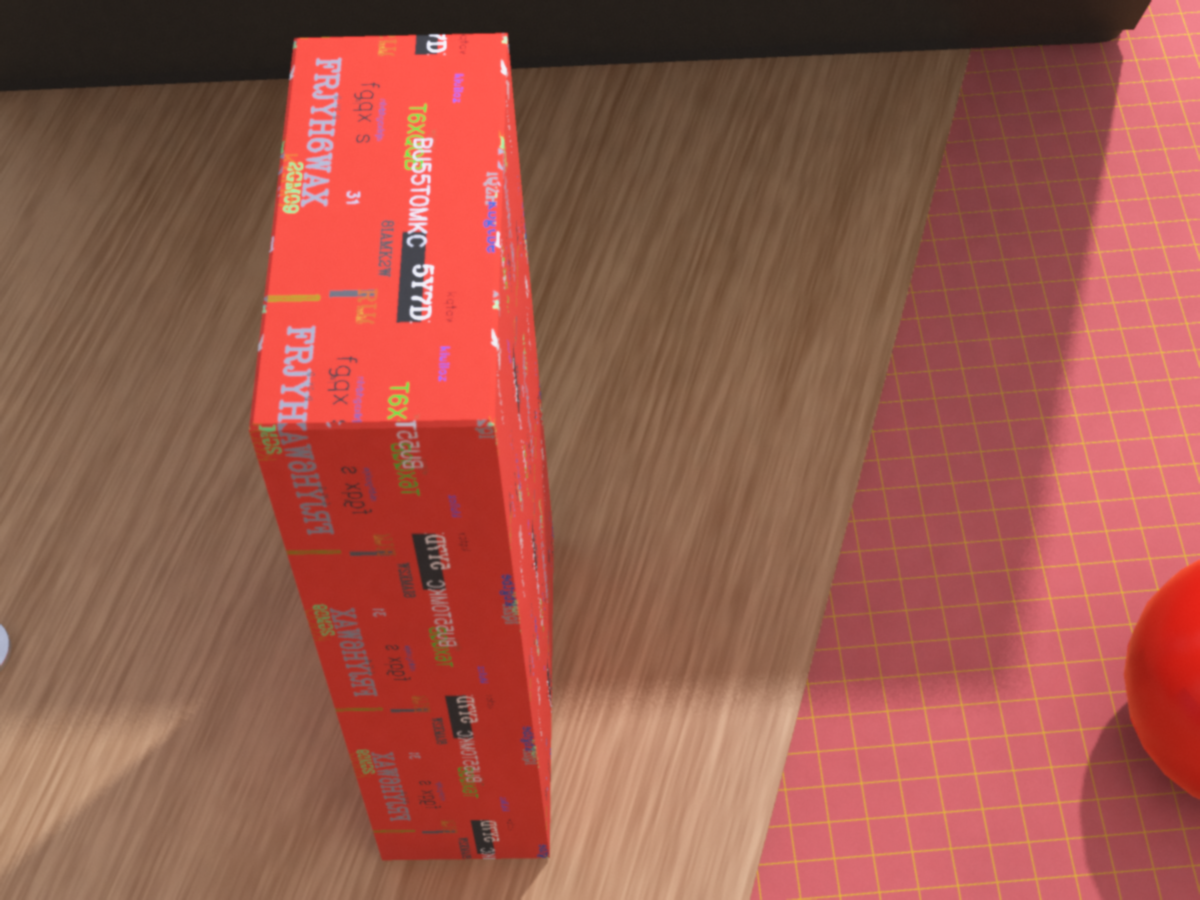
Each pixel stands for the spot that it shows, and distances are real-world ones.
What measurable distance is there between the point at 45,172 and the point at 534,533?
0.240 meters

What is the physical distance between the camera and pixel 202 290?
55.0 cm

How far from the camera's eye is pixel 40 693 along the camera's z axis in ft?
1.579

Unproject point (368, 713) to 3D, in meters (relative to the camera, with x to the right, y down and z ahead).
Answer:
(-0.046, 0.052, 0.392)

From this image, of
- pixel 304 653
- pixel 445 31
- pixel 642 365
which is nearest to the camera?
pixel 304 653

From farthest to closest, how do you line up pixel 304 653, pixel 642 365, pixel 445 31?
pixel 445 31, pixel 642 365, pixel 304 653

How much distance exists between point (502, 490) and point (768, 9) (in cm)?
27.8

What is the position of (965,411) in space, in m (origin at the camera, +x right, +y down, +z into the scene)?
(0.096, -0.010, 0.522)

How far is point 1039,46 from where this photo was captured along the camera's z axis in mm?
595

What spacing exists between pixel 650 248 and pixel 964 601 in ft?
0.448

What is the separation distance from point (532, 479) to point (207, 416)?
0.147 metres

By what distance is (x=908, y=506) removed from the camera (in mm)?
506

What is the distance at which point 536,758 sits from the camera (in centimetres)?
40.9

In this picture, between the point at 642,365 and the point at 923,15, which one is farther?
the point at 923,15

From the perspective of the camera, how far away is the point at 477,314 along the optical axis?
1.051 ft

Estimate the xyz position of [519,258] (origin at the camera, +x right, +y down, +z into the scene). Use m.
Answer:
(-0.015, -0.037, 0.381)

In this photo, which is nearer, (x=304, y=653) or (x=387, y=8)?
(x=304, y=653)

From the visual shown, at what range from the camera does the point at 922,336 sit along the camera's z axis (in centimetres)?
53.6

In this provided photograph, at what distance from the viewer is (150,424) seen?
0.525m

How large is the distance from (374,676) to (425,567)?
0.140 ft

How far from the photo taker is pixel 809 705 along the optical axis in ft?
1.560

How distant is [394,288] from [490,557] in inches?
1.99
